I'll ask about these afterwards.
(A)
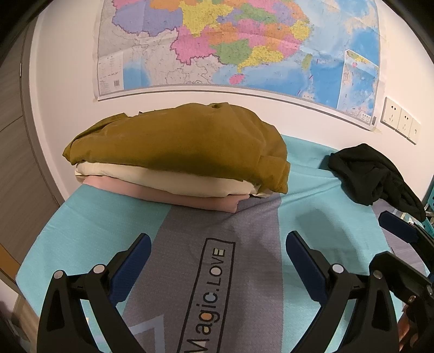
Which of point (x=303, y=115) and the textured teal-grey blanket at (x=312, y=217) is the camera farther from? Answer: point (x=303, y=115)
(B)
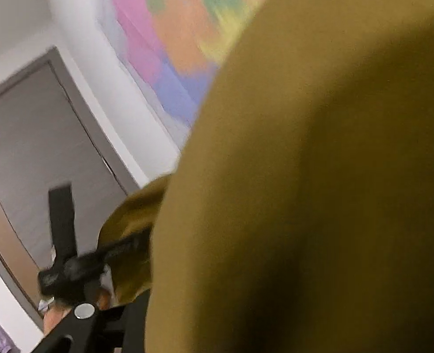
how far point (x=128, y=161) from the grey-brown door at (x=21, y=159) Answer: 65.7 centimeters
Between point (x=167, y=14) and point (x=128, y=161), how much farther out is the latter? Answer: 99.0 centimeters
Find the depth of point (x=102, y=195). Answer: 140.2 centimeters
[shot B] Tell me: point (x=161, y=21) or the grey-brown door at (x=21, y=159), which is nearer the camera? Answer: point (x=161, y=21)
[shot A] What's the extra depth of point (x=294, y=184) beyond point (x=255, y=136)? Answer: 7.5 centimeters
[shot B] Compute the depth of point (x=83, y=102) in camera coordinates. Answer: 140.5 centimeters
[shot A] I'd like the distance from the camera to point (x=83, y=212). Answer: 21.5 centimeters
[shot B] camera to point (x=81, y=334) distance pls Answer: 6.3 centimeters
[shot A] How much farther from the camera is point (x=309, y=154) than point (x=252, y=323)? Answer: 27.4 centimeters
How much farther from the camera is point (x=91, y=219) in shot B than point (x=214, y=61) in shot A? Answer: 103.8 centimeters
